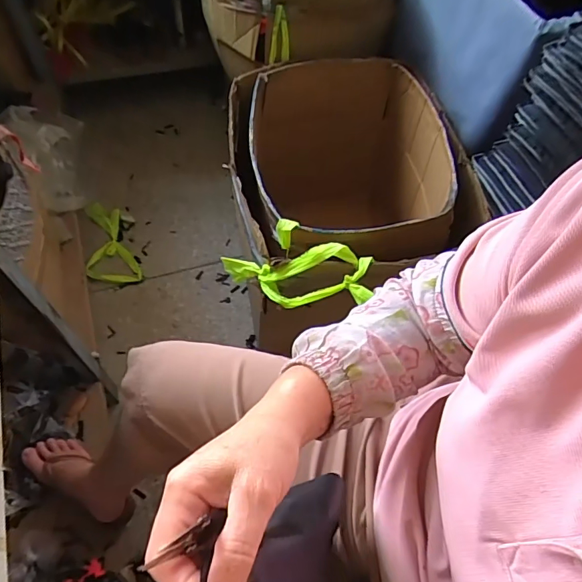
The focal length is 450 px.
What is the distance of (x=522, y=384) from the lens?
251 millimetres

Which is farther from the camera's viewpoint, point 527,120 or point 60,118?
point 60,118

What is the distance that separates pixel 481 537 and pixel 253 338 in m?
0.990

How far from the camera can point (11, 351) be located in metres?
0.804

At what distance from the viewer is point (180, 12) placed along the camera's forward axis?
1444 millimetres

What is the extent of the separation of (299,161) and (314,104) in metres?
0.180

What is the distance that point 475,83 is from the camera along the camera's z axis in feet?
3.268

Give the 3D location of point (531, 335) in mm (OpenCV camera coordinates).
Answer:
(137, 25, 258)

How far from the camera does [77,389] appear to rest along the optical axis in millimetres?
983

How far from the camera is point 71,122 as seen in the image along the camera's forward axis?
4.417ft

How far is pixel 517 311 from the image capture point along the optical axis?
0.841 feet

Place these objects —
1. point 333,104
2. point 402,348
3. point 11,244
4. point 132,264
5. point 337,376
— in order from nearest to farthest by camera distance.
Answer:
point 337,376 → point 402,348 → point 11,244 → point 333,104 → point 132,264

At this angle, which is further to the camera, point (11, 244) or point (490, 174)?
point (490, 174)

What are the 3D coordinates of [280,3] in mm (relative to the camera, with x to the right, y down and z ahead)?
(-23, -651, 1021)

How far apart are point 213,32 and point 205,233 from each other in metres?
0.552

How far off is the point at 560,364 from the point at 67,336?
0.818m

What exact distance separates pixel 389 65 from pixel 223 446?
1.084m

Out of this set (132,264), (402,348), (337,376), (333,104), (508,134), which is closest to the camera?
(337,376)

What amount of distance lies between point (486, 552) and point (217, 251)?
1.213 metres

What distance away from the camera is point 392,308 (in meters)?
0.389

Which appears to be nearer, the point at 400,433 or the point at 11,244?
the point at 400,433

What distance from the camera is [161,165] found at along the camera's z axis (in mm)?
1556

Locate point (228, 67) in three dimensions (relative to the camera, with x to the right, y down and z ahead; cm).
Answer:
(-17.2, -61.3, 124.1)
